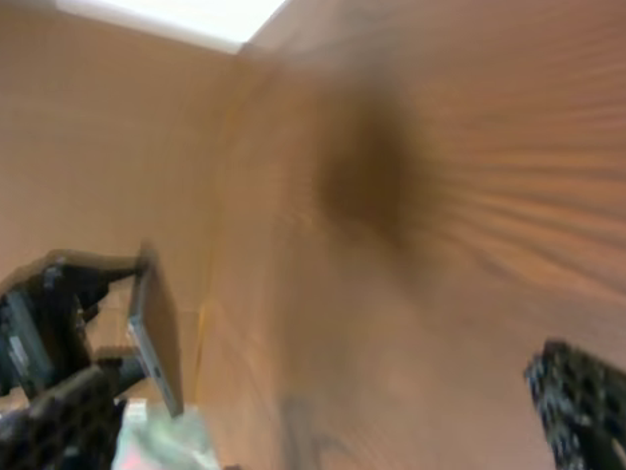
- Between the point at (x=589, y=170) and the point at (x=424, y=335), what's closest to the camera? Reply in plain English.
- Of the point at (x=589, y=170) and the point at (x=424, y=335), the one in front from the camera's view is the point at (x=589, y=170).
- How much greater is the camera distance to the point at (x=240, y=160) than to the point at (x=64, y=370) (cm)? Reply in plain English.
- Taking the point at (x=64, y=370) as the reference, the point at (x=240, y=160) is farther away by 53 cm.
- does the point at (x=181, y=271) exceed 200 cm in distance from the camera
Write 1 for yes and 0 for no.
- 0
